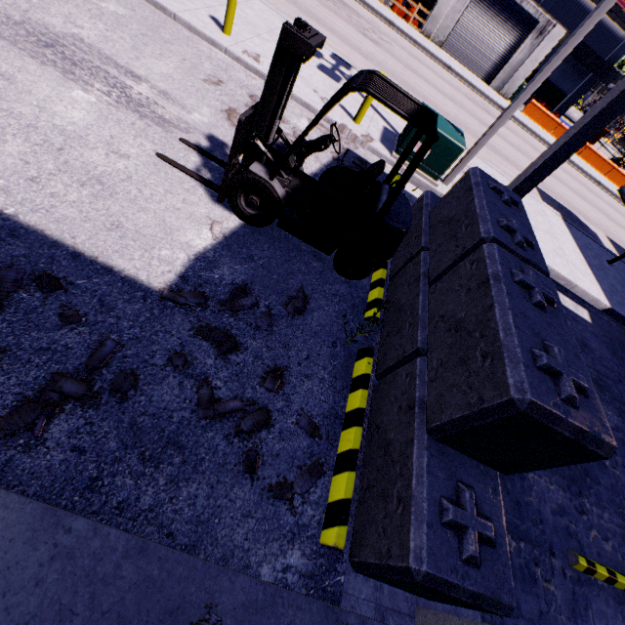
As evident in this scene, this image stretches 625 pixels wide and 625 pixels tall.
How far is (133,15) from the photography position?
638cm

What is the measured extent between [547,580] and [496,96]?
31097 millimetres

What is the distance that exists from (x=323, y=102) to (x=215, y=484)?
28.8 ft

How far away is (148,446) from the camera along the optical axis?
2.62 metres

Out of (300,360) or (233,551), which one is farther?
(300,360)

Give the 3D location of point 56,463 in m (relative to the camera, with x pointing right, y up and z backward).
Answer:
(-1.90, -1.12, -2.31)

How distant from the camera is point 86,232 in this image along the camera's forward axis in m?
3.39

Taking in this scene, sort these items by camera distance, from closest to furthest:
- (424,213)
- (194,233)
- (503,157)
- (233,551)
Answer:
(233,551) → (194,233) → (424,213) → (503,157)

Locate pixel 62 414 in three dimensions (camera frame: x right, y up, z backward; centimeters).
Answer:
(-198, -81, -248)

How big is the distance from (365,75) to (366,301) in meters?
2.85

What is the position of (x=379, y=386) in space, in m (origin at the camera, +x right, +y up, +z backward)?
(0.84, -0.93, -3.92)

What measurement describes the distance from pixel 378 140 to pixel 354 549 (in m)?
8.77

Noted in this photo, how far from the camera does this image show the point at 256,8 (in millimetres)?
9688

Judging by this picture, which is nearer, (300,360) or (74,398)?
(74,398)

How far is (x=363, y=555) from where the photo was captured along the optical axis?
107 inches

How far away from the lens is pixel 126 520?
91.2 inches

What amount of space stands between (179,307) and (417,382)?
267cm

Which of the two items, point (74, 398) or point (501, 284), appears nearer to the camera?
point (74, 398)

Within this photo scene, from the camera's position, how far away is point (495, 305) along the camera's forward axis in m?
2.76

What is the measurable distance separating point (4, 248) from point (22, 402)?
1555 mm

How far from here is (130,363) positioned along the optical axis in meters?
2.89

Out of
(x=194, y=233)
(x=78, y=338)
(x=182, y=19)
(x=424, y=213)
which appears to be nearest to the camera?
(x=78, y=338)

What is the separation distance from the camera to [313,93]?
317 inches
